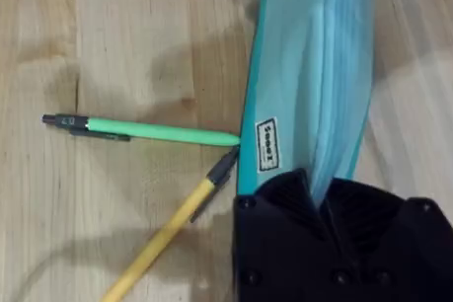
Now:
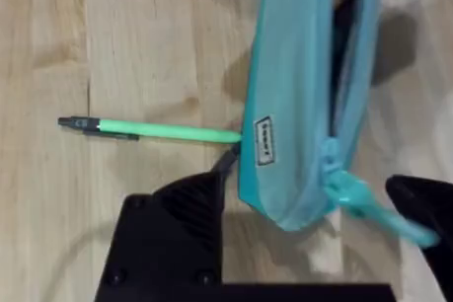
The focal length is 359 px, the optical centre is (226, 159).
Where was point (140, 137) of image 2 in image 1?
[132, 138]
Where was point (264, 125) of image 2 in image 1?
[266, 128]
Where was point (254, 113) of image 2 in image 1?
[254, 116]
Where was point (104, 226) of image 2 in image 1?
[90, 233]
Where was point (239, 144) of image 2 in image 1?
[238, 148]
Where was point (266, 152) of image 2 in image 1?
[269, 157]
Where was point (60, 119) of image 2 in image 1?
[45, 117]
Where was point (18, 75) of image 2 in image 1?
[0, 69]
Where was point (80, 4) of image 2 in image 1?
out of view
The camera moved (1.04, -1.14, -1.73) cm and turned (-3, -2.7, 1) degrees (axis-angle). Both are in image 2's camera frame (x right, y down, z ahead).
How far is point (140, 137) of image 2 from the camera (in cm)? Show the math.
In image 1: (132, 138)
Lens distortion: small
Without the rotation = (132, 138) rotated by (3, 2.7, -1) degrees = (149, 121)
Disparity in y = 121 − 137 = -16 px
Pixels from centre = 121 − 159 = -38 px
Depth = (focal length × move down − pixels from centre × move ahead) ÷ disparity = (359 × (-1.14) − (-38) × (-1.73)) ÷ (-16) = (-409.26 − 65.74) ÷ (-16) = -475 ÷ (-16) = 29.7 cm
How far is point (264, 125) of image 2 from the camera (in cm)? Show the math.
In image 1: (266, 128)
Lens distortion: small
Without the rotation = (266, 128) rotated by (3, 2.7, -1) degrees = (283, 108)
Disparity in x = 283 − 264 = 19 px
Pixels from centre = 283 − 226 = 57 px
Depth = (focal length × move right − pixels from centre × move ahead) ÷ disparity = (359 × 1.04 − 57 × (-1.73)) ÷ 19 = (373.36 − (-98.61)) ÷ 19 = 471.97 ÷ 19 = 24.8 cm
